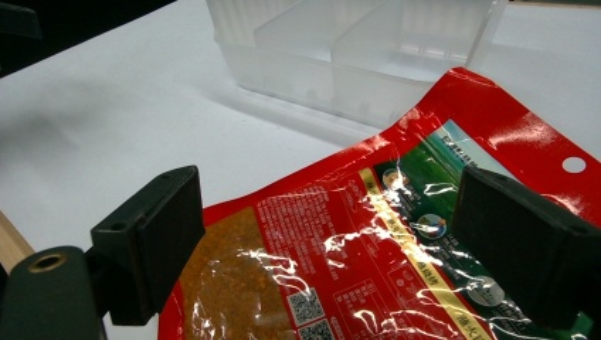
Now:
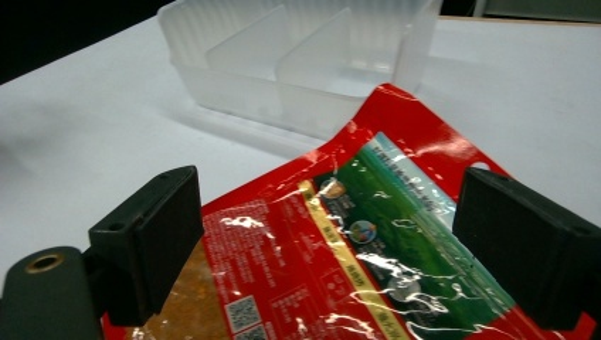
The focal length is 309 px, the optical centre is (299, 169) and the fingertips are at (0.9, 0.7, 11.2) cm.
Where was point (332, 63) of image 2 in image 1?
[382, 46]
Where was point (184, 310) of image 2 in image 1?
[245, 299]
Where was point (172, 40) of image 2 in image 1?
[216, 16]
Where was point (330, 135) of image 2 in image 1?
[388, 122]
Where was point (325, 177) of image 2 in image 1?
[387, 166]
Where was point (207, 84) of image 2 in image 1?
[253, 64]
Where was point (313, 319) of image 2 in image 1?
[383, 317]
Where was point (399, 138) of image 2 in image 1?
[472, 127]
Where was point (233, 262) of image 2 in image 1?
[292, 251]
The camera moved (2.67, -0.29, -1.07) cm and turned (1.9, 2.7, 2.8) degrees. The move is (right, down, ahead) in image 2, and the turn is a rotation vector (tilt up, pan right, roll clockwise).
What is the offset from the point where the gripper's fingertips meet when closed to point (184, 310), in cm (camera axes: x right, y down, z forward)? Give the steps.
In image 1: (245, 299)
Lens distortion: small
Corrected for the turn = (245, 299) rotated by (-1.9, -2.7, -2.8) degrees = (236, 315)
Parallax in x = 236 − 184 = 52 px
Pixels from centre = 236 − 299 = -63 px
Depth = (focal length × move right − pixels from centre × move ahead) / parallax = (309 × 2.67 − (-63) × (-1.07)) / 52 = (825.03 − 67.41) / 52 = 757.62 / 52 = 14.6 cm
Right of the camera = (x − centre x) × depth / focal length = (184 − 299) × 14.6 / 309 = -5.4 cm
Down from the camera = (y − centre y) × depth / focal length = (310 − 169) × 14.6 / 309 = 6.7 cm
From the fingertips = (right, down, depth) − fingertips = (-5.4, 6.7, 14.6) − (0.9, 0.7, 11.2) = (-6.3, 6.0, 3.4) cm
Between the fingers? no
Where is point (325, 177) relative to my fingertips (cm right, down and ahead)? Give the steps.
In image 1: (387, 166)
Lens distortion: small
Corrected for the turn = (387, 166) rotated by (-1.9, -2.7, -2.8) degrees = (371, 172)
Parallax in x = 371 − 325 = 46 px
Pixels from centre = 371 − 299 = 72 px
Depth = (focal length × move right − pixels from centre × move ahead) / parallax = (309 × 2.67 − 72 × (-1.07)) / 46 = (825.03 − (-77.04)) / 46 = 902.07 / 46 = 19.6 cm
Right of the camera = (x − centre x) × depth / focal length = (325 − 299) × 19.6 / 309 = 1.6 cm
Down from the camera = (y − centre y) × depth / focal length = (177 − 169) × 19.6 / 309 = 0.5 cm
From the fingertips = (right, down, depth) − fingertips = (1.6, 0.5, 19.6) − (0.9, 0.7, 11.2) = (0.7, -0.2, 8.4) cm
Between the fingers? no
